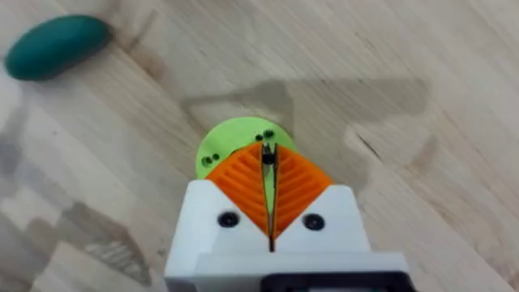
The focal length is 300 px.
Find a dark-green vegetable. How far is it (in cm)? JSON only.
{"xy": [70, 36], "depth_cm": 23.1}
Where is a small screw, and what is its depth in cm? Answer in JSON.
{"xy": [228, 218], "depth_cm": 14.2}
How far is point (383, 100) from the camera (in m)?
0.26
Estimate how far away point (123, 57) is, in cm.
26.0
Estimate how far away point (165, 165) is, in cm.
27.2
